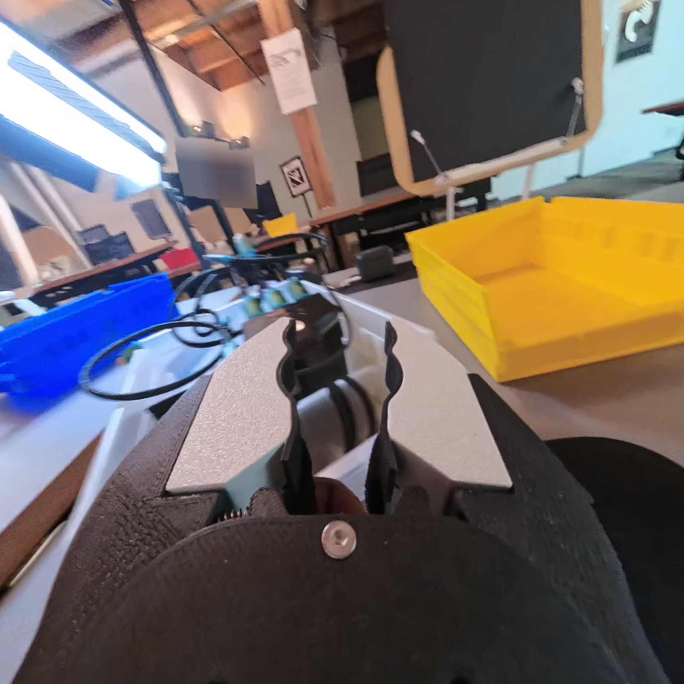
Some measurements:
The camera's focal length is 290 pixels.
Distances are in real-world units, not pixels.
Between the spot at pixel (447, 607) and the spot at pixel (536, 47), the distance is 70.7 cm.
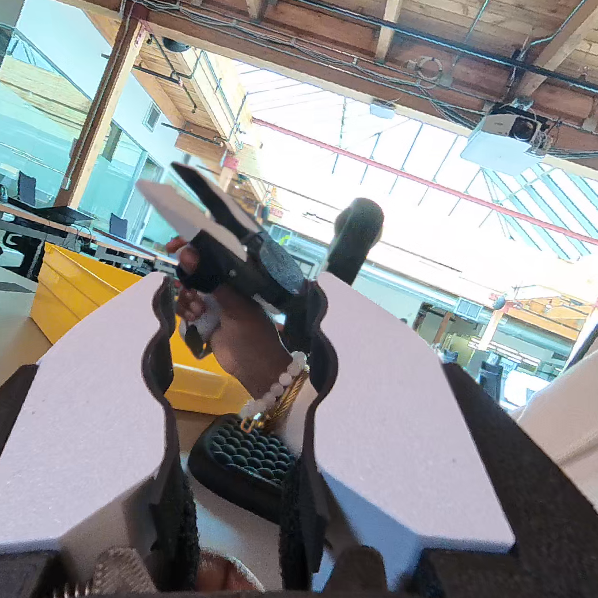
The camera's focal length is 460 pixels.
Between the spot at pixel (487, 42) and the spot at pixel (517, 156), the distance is 99.2 cm.
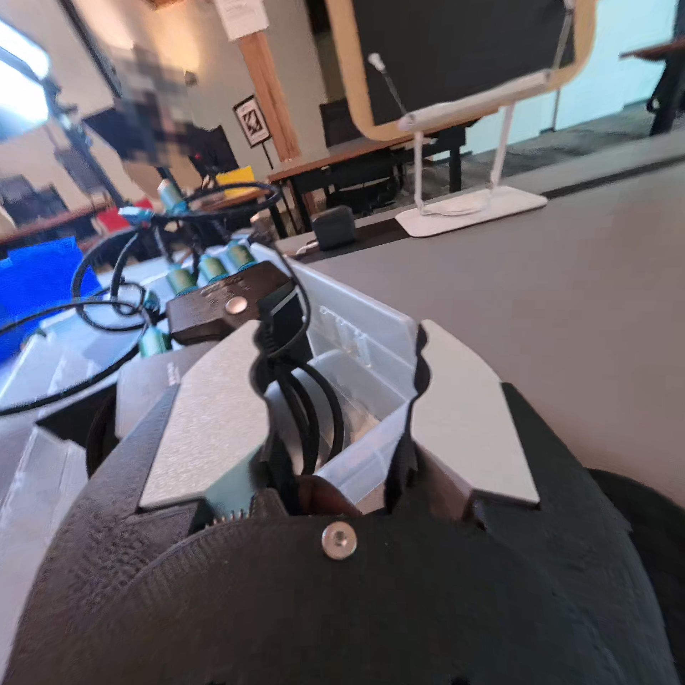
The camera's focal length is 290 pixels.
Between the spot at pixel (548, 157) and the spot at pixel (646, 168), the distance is 360.5 cm.
